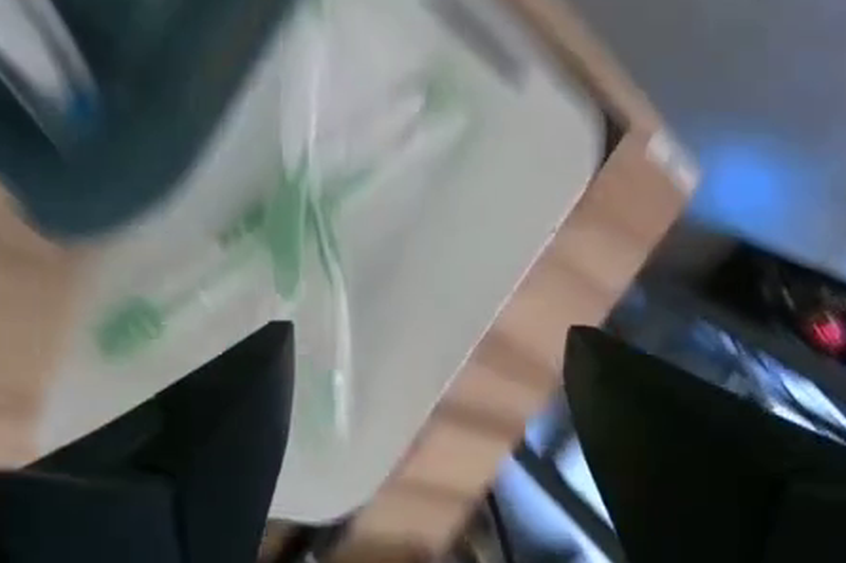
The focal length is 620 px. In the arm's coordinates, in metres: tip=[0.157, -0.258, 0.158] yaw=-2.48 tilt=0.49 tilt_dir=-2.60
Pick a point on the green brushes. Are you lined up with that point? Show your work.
Green brushes: at (289, 241)
Where the gripper would land: (205, 140)
Gap right in the image ≈ 0.028 m
Gap up in the image ≈ -0.045 m
Image right, in the arm's axes = (cos(yaw), sin(yaw)) = (cos(-2.48), sin(-2.48)) = (-0.789, -0.614)
Image up, in the arm's axes = (-sin(yaw), cos(yaw)) = (0.614, -0.789)
Move = gap right × image right + gap up × image up = 0.028 × (-0.789, -0.614) + (-0.045) × (0.614, -0.789) = (-0.050, 0.018) m
Target = tip + move = (0.157, -0.258) + (-0.050, 0.018) = (0.107, -0.240) m
Distance to move = √((-0.050)² + 0.018²) = 0.053 m
Lined up (within 0.02 m)? 0.053 ≥ 0.02, so no
